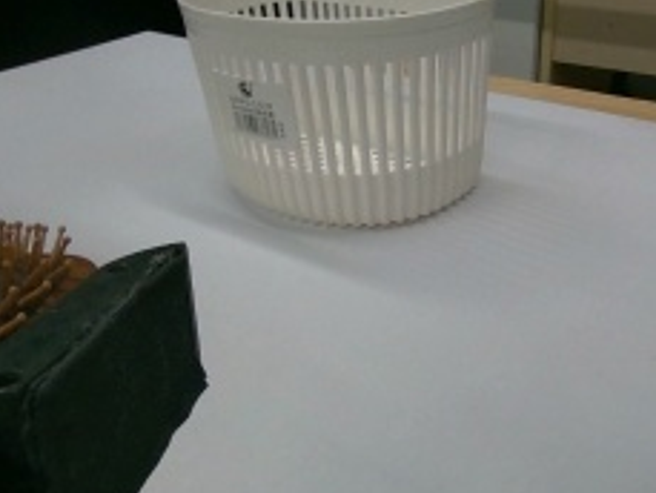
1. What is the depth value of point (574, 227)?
Roughly 11.3 inches from the viewpoint.
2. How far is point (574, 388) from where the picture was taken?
8.0 inches.
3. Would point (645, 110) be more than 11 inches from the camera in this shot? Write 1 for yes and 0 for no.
1
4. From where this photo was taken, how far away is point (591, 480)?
Somewhere near 6.8 inches.
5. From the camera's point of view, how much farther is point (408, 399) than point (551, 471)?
Depth difference is 1.2 inches.
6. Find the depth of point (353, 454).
7.6 inches.
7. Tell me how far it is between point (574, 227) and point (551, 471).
Straight line: 5.6 inches.
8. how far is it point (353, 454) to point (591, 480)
Around 2.8 inches, point to point.
